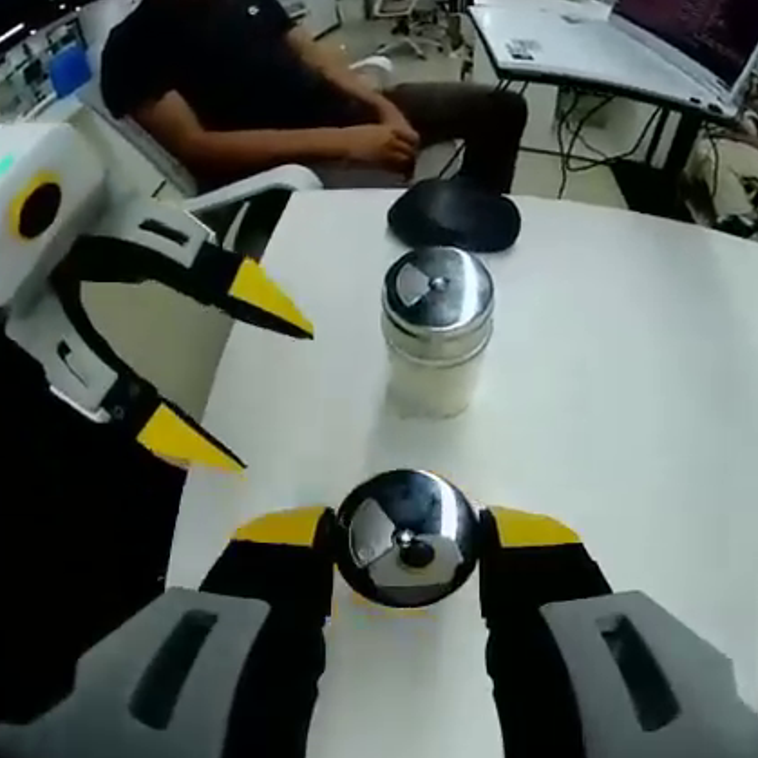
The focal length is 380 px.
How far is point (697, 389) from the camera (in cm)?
20.7
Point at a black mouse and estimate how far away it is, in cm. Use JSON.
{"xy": [453, 212], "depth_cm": 26.9}
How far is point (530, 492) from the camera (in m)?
0.18
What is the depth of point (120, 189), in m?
0.14
